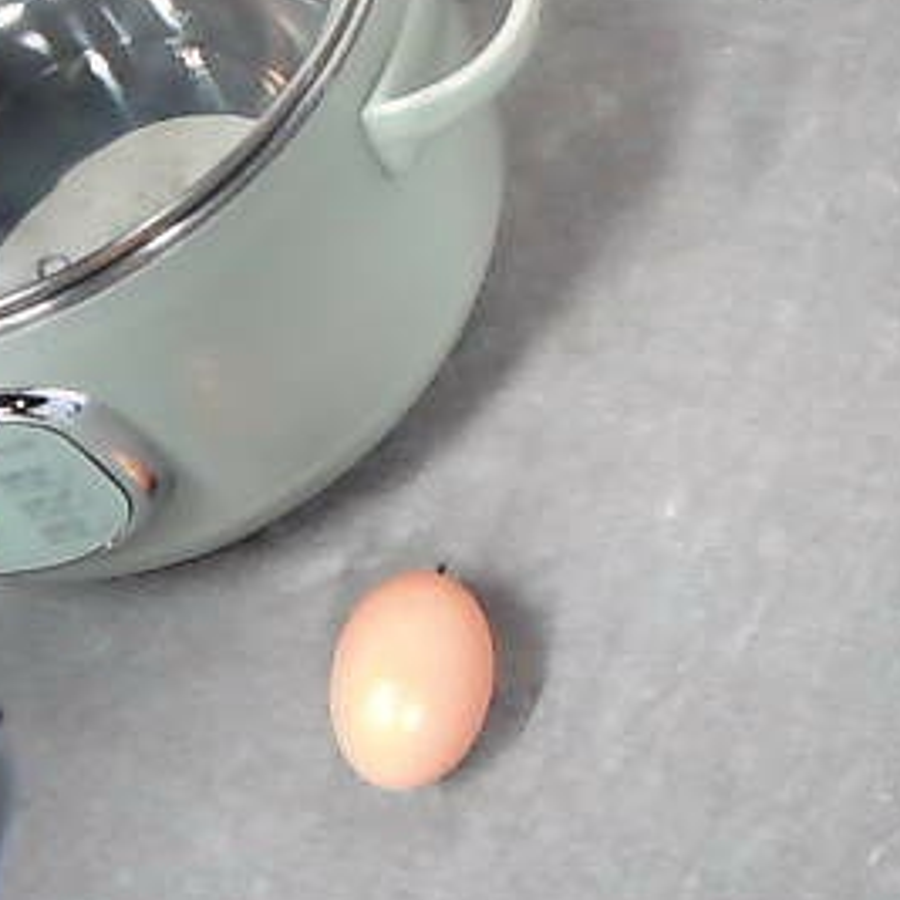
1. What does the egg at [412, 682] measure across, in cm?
4cm.
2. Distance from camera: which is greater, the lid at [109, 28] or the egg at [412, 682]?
The lid.
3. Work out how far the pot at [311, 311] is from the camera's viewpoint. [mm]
380mm.
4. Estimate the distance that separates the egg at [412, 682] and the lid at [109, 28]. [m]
0.24m.
